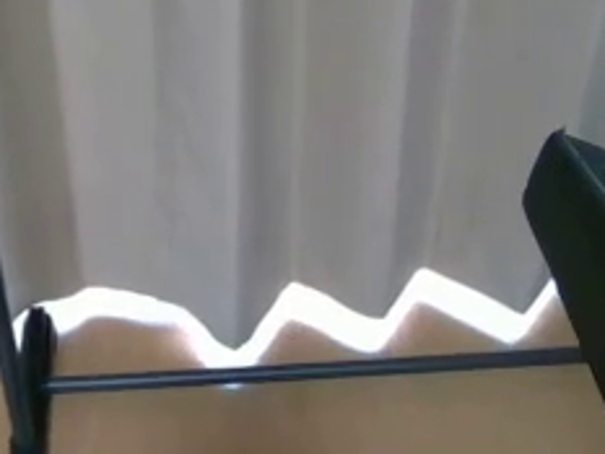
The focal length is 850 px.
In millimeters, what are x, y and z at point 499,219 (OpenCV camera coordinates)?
(218, -10, 1007)

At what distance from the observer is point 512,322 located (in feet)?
3.563

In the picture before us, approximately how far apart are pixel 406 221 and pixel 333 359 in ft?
0.625

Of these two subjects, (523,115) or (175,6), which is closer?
(175,6)

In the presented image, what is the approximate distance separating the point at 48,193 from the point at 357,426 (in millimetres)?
438

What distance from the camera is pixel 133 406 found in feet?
3.163

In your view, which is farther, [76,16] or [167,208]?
[167,208]

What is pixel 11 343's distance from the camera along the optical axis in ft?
2.551

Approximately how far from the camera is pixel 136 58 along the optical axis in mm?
844

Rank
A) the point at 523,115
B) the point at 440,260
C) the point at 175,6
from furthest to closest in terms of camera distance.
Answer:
1. the point at 440,260
2. the point at 523,115
3. the point at 175,6

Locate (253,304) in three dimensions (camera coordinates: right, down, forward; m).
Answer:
(-0.061, 0.091, 0.999)

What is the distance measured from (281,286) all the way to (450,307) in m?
0.216

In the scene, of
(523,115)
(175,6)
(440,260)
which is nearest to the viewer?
(175,6)

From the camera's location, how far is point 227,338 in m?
0.997

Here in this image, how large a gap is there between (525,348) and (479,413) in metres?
0.119

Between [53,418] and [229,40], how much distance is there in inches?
19.03

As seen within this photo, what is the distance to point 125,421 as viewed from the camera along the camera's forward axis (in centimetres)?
94.8

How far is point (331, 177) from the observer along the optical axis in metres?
0.942

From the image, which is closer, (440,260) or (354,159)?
(354,159)

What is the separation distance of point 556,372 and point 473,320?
0.109m

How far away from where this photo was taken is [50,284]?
102.2 centimetres

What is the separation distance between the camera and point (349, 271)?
1022 millimetres

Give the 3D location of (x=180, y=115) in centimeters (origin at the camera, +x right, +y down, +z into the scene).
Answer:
(-12.4, -11.3, 84.0)
